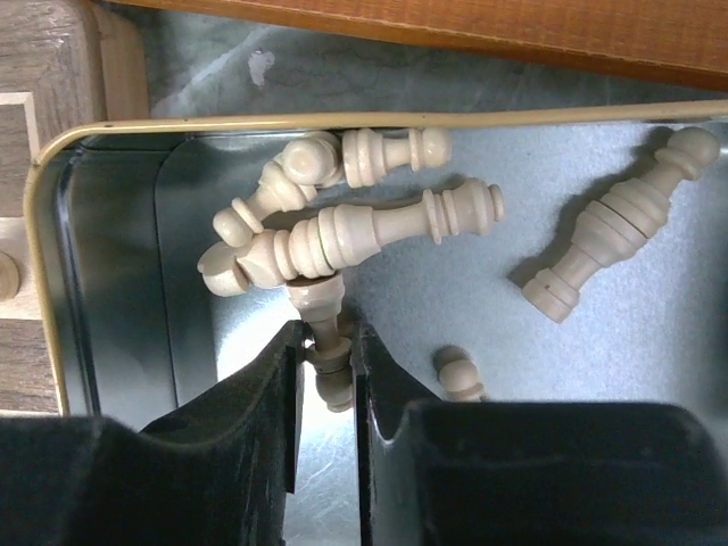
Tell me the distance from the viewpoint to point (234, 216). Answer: About 5.1 inches
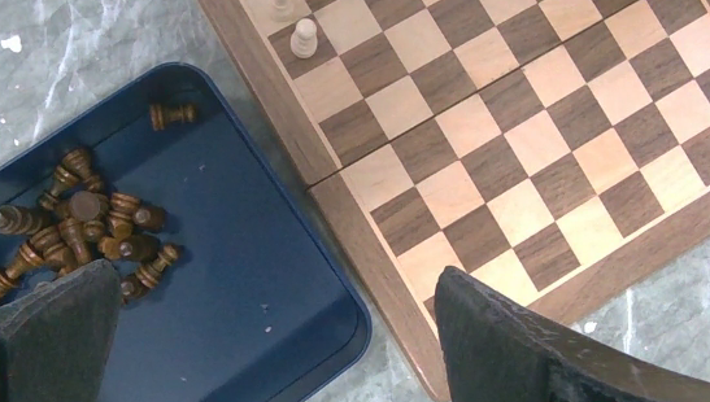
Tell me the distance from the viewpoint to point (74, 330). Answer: About 4.5 inches
